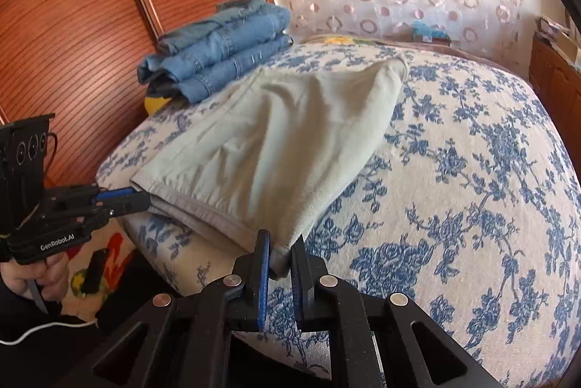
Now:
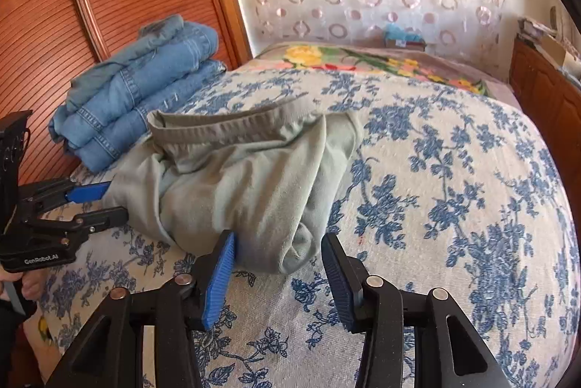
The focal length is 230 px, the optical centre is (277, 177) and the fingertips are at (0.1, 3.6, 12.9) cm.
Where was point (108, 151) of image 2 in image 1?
[207, 85]
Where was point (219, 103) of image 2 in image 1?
[296, 61]
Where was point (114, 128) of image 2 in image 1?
[212, 69]
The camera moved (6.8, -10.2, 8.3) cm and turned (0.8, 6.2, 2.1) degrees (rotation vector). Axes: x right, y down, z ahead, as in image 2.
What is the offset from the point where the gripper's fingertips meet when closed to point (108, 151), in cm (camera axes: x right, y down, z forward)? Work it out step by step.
Same point in image 1: (207, 85)
Lens distortion: too large to triangulate
Estimated depth ≈ 24.1 cm
Right of the camera ≈ -22.2 cm
Down from the camera ≈ -3.4 cm
Offset = (right, down, depth) - fingertips = (-22.2, -3.4, 24.1) - (0.1, 3.6, 12.9) = (-22.3, -7.0, 11.2) cm
Would closing now pinch that exact spot? no
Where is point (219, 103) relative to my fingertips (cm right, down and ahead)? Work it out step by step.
Same point in image 1: (296, 61)
Lens distortion: too large to triangulate
Estimated depth ≈ 30.1 cm
Right of the camera ≈ -8.2 cm
Down from the camera ≈ -10.3 cm
Offset = (right, down, depth) - fingertips = (-8.2, -10.3, 30.1) - (0.1, 3.6, 12.9) = (-8.3, -13.9, 17.2) cm
Would closing now pinch that exact spot? no
